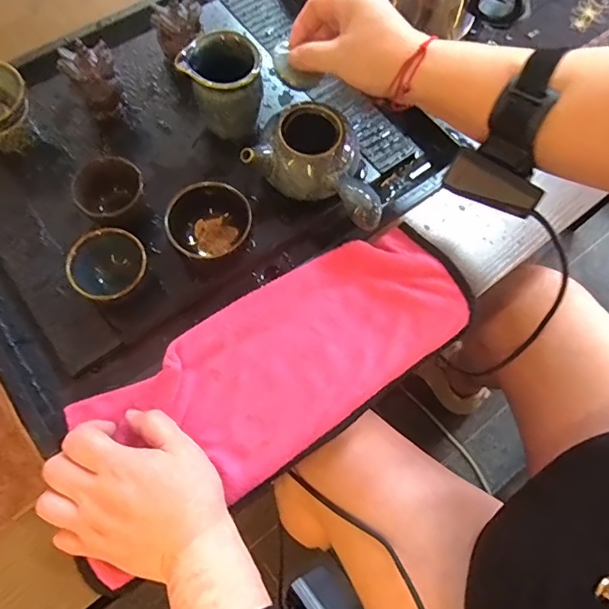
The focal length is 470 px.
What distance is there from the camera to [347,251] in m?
0.420

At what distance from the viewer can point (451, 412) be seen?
909mm

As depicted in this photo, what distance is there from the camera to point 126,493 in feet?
1.003

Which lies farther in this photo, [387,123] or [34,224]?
[387,123]

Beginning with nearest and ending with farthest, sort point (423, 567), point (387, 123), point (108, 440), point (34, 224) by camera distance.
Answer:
point (108, 440) < point (423, 567) < point (34, 224) < point (387, 123)

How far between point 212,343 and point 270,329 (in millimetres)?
50

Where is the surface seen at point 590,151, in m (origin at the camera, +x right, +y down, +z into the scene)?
(0.180, -0.096, 0.293)

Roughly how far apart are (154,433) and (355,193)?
0.809 feet

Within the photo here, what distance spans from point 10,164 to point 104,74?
131 mm

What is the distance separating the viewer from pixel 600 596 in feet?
0.625

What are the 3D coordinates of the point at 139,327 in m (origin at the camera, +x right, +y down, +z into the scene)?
(-0.150, 0.021, 0.423)

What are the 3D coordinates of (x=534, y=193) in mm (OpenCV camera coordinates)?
(164, -79, 332)

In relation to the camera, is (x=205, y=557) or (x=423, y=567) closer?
(x=205, y=557)

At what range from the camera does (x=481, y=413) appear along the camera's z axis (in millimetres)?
902

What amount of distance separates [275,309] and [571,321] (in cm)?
30.5

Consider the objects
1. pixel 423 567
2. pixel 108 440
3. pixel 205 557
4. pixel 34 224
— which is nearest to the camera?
pixel 205 557

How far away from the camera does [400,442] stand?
46.9 cm

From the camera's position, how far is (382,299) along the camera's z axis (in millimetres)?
415

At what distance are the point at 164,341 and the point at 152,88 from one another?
27.6 centimetres

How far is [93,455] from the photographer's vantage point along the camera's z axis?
0.320 m

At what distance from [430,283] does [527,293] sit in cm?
15.2

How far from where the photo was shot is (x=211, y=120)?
1.464 feet

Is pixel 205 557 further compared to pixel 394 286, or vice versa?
pixel 394 286
